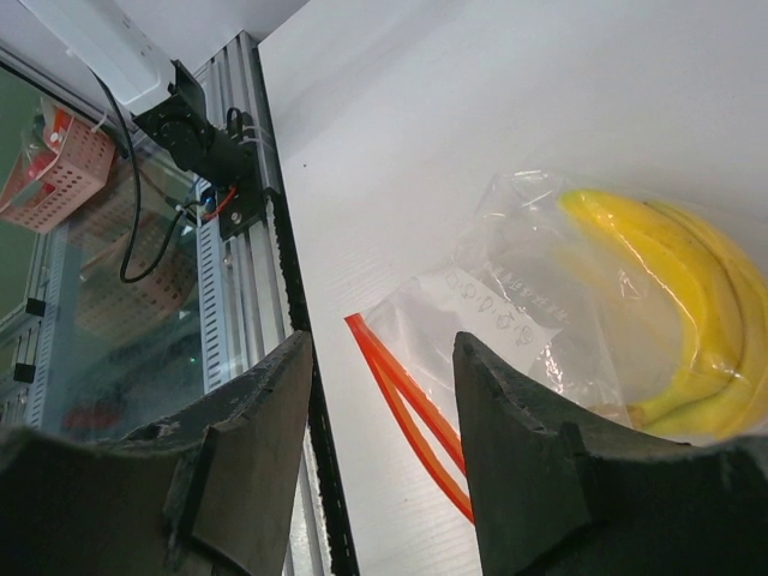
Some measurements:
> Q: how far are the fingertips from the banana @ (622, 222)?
Around 7.8 inches.
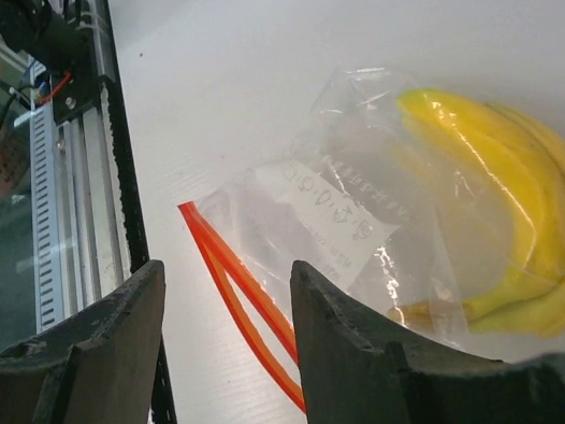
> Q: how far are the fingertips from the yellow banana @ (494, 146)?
Around 7.2 inches.
